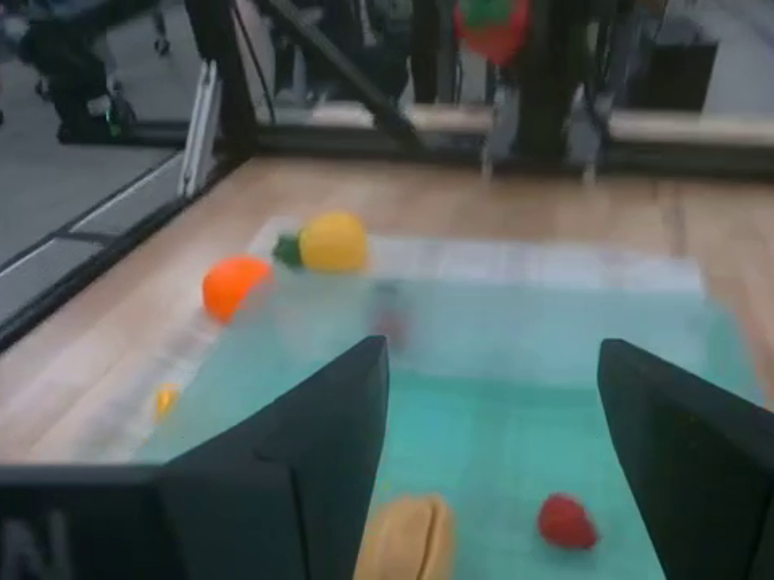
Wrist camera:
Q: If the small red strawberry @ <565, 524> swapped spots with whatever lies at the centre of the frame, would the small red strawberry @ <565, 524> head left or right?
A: left
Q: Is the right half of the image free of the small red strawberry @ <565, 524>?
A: no
